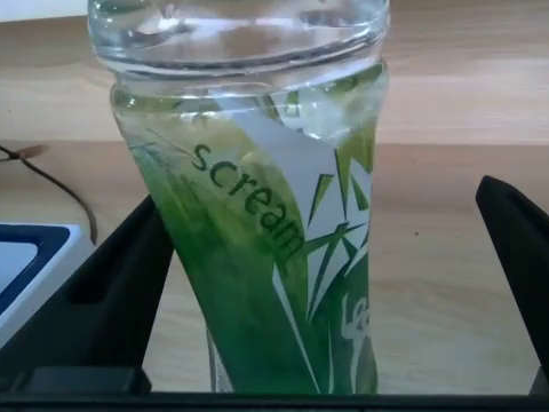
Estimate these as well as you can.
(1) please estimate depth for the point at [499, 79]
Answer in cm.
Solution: It's roughly 36.2 centimetres from the lens.
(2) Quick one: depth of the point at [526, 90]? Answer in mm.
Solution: Approximately 359 millimetres.
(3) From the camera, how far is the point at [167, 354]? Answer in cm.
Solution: Roughly 24.8 centimetres.
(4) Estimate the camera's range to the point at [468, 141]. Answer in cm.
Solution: 39.8 centimetres, roughly.
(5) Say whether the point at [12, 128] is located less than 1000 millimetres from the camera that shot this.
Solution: yes
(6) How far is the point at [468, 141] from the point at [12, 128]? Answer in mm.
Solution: That's roughly 631 millimetres.
